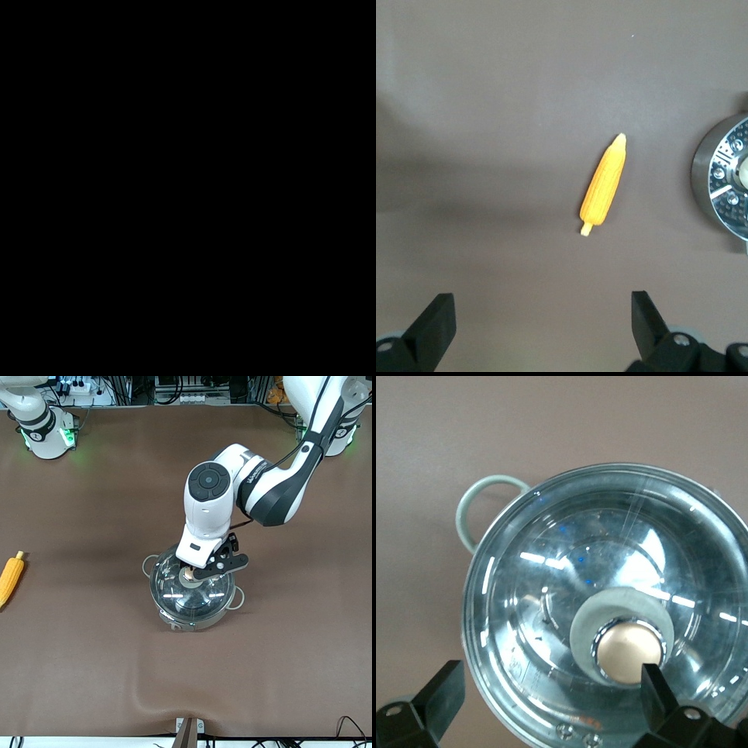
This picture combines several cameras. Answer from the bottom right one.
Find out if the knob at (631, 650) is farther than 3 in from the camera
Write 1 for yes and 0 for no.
1
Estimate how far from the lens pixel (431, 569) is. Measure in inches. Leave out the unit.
14.6
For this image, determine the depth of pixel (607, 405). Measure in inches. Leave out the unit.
13.6
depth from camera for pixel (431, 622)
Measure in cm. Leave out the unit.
37.7
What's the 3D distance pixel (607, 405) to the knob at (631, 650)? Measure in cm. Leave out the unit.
29.2
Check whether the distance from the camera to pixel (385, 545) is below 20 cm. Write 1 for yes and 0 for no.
0
